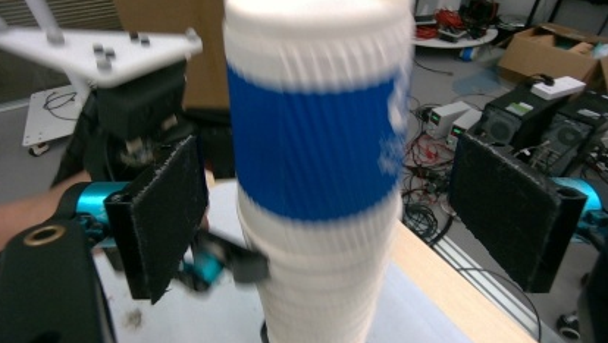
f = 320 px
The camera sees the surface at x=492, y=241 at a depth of 0.089 m.
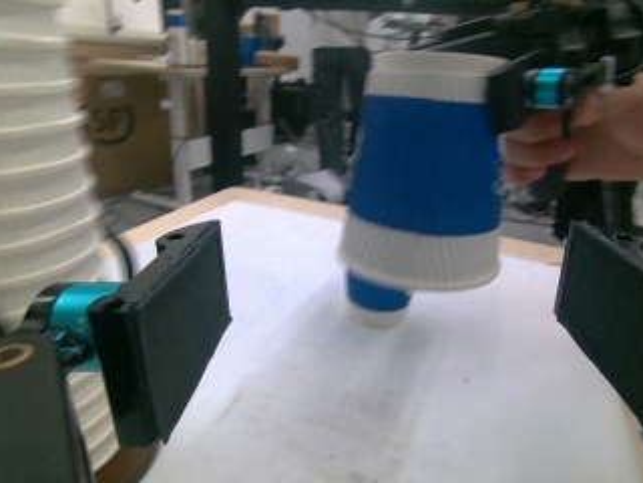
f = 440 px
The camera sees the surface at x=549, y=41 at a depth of 0.208 m.
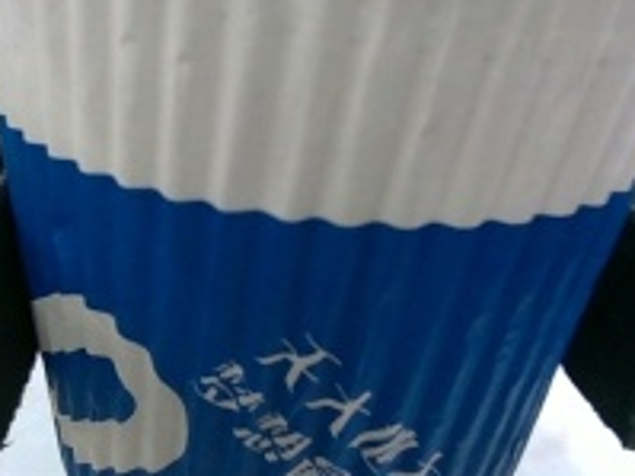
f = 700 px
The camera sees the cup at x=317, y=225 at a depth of 0.060 m.
